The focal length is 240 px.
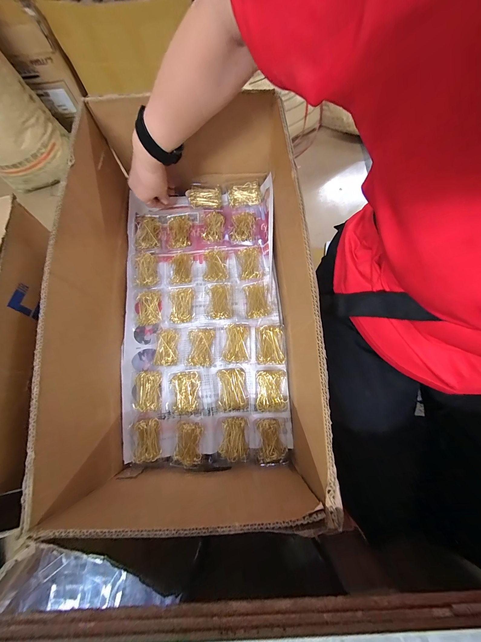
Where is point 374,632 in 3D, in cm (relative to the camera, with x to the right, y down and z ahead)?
(9.4, 21.8, 16.8)

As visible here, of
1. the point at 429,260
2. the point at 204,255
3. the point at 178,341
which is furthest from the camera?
the point at 204,255

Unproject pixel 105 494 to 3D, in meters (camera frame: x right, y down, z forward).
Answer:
(-0.184, 0.236, 0.326)

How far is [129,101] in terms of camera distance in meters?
0.374

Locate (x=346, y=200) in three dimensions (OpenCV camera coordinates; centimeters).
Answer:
(48.5, -55.2, 109.2)

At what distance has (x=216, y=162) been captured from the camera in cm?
49.9

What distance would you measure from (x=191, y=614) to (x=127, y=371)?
353 millimetres

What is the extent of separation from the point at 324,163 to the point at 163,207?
1.003 metres

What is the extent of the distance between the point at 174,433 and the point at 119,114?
0.549m

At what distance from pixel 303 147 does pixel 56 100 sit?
124.5cm

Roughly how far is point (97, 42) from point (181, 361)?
4.438 ft

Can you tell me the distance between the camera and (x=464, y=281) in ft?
0.558

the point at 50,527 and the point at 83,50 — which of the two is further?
the point at 83,50

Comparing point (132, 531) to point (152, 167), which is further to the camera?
point (152, 167)

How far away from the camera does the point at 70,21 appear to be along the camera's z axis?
2.895ft

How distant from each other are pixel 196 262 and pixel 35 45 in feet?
4.377

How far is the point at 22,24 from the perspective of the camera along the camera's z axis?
91.9 centimetres

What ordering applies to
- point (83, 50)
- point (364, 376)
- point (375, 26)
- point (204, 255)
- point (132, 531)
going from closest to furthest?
point (375, 26), point (132, 531), point (364, 376), point (204, 255), point (83, 50)

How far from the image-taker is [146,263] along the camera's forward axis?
0.508m

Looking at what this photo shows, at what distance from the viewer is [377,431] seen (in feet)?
1.130

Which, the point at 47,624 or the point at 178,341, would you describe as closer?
the point at 47,624

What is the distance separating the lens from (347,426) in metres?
0.351

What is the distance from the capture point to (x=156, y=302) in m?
0.486
